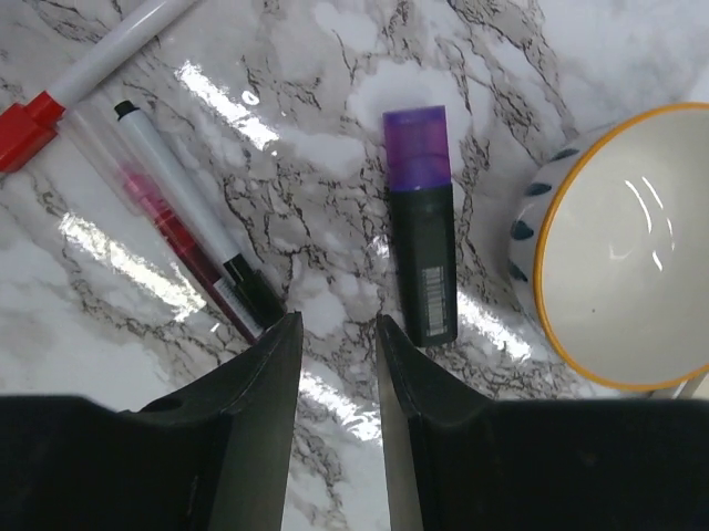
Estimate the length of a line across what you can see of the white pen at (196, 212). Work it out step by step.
True size ≈ 1.2 cm
Edge pixels: (185, 221), (208, 204)
Apparent size = √((208 − 185)² + (221 − 204)²) = 29 px
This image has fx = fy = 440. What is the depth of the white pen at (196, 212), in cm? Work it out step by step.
Distance from the camera = focal length × true size / apparent size = 440 × 1.2 / 29 = 18.2 cm
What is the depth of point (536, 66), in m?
0.191
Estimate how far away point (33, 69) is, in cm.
16.0
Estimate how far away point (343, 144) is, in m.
0.184
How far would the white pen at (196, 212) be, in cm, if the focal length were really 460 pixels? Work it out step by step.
Distance from the camera = focal length × true size / apparent size = 460 × 1.2 / 29 = 19.0 cm
